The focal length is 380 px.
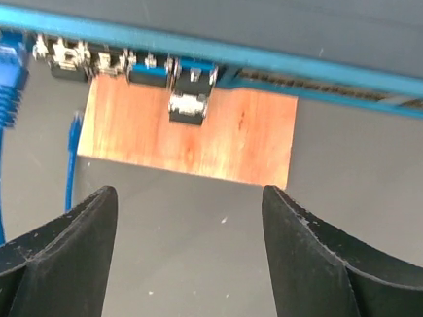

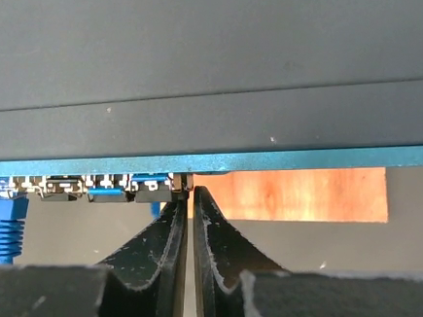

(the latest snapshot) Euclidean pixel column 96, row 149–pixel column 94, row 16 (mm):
40
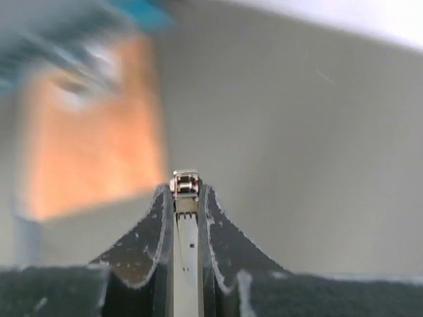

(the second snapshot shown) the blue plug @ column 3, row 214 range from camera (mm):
137
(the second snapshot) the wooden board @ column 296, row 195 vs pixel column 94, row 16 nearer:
pixel column 94, row 16
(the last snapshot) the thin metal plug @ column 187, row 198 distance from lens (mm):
139
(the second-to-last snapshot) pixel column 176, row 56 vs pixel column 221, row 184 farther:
pixel column 221, row 184
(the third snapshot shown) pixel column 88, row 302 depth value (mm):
35
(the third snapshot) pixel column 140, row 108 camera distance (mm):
613
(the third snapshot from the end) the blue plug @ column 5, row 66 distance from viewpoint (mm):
123
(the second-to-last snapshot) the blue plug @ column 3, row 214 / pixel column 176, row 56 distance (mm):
89
